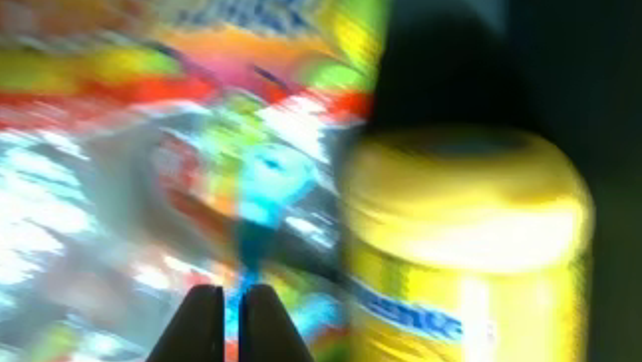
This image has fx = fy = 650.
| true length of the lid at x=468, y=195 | 0.06 m |
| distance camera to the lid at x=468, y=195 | 0.15 m |
